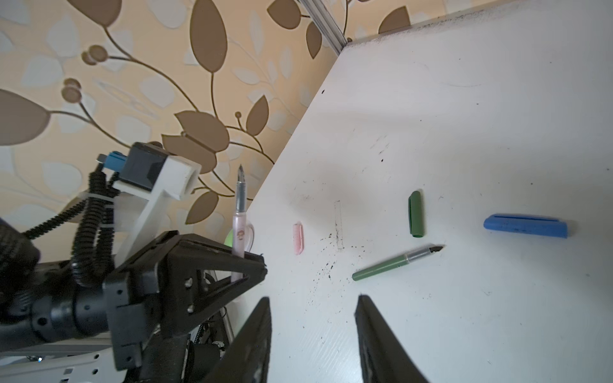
If the image gets a direction arrow showing which way the blue cap located at (535, 225) must move to reach the gripper, does it point left or right?
Options: left | right
left
If the image were spun a whole turn in its own plane, would the blue cap located at (535, 225) lie to the left or right of the green cap located at (416, 212)?
Options: left | right
right
To bring the green cap located at (416, 212) to the middle of the view, should the viewport pan left or right?
Options: right | left
right
